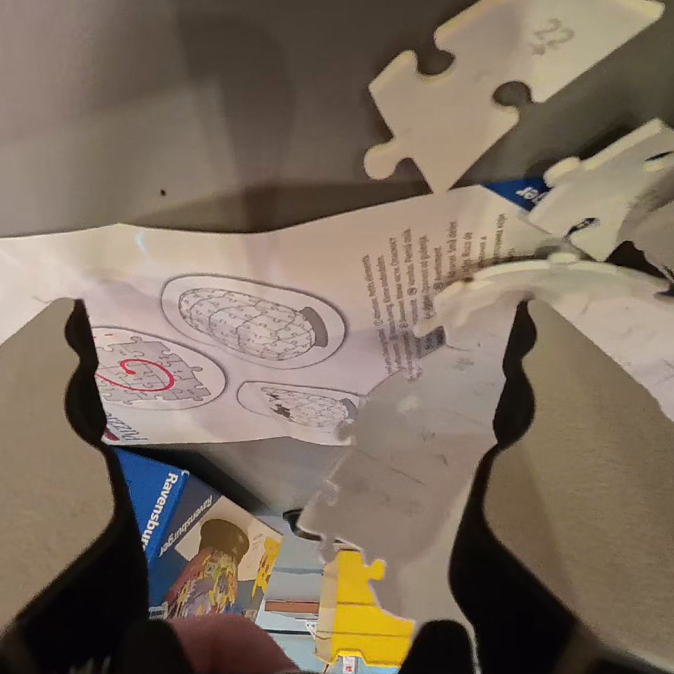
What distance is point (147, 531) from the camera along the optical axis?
0.803 feet

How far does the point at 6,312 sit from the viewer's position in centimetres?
15.1

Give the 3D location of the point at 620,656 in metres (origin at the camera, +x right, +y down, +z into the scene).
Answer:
(0.029, 0.033, 0.060)

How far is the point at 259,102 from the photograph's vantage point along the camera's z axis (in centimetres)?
9.0

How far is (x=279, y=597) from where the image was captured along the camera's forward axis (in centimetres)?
131.4

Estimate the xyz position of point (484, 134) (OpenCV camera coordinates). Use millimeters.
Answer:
(24, -33, 94)

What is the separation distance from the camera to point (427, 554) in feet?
0.476

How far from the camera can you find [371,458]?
154 mm

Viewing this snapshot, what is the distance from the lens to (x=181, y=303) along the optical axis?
143 millimetres

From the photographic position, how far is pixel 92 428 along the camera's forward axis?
0.095 meters

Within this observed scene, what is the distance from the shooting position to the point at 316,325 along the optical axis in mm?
149
